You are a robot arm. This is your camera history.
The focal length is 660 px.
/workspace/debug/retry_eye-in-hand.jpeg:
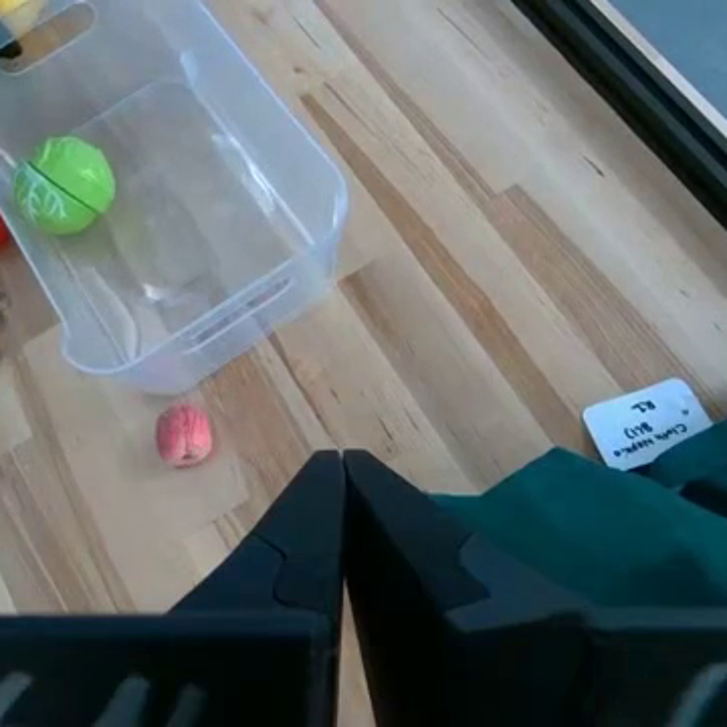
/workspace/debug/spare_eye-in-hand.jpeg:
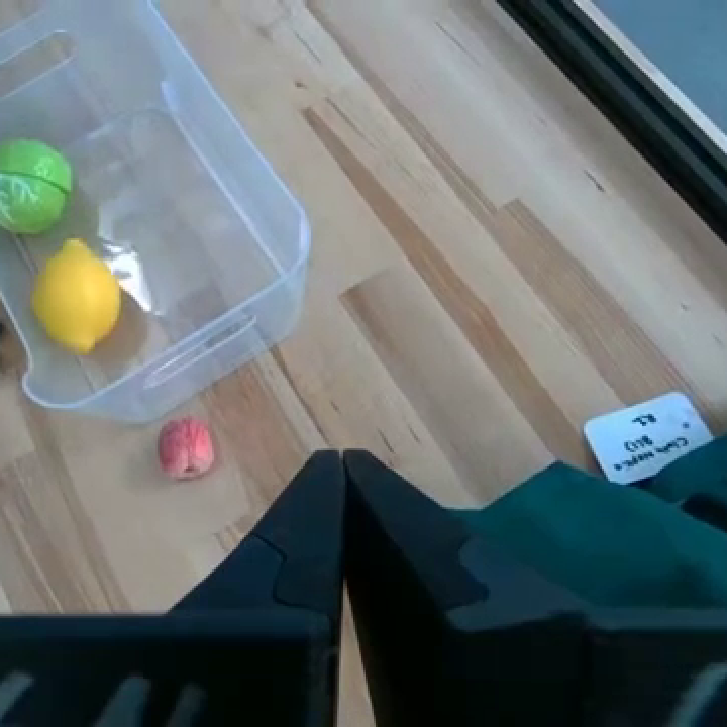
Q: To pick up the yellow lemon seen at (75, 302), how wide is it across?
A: 1.8 in
